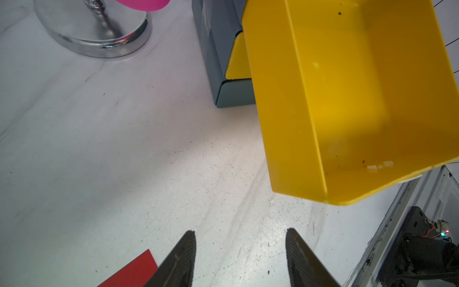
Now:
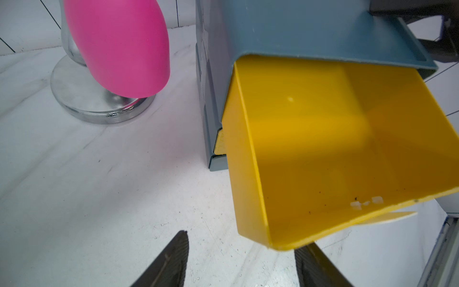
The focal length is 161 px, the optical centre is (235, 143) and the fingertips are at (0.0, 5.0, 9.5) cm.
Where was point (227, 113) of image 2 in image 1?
[252, 6]
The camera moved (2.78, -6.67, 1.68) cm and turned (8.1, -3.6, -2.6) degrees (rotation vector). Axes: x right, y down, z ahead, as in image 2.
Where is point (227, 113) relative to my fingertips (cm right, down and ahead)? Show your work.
In image 1: (252, 6)
Lens distortion: small
Corrected for the turn = (252, 6) rotated by (-8.1, 3.6, 2.6) degrees = (265, 41)
Shift in y = 41 - 113 = -72 px
Pixels from centre = 41 - 143 = -102 px
Depth = (focal length · move down - pixels from centre · move ahead) / shift = (161 · (-6.67) - (-102) · 1.68) / (-72) = (-1073.87 - (-171.36)) / (-72) = -902.51 / (-72) = 12.5 cm
Right of the camera ≈ -0.6 cm
Down from the camera ≈ -2.1 cm
Offset = (right, down, depth) - fingertips = (-0.6, -2.1, 12.5) - (0.0, 5.0, 9.5) = (-0.6, -7.1, 3.0) cm
Between the fingers? no
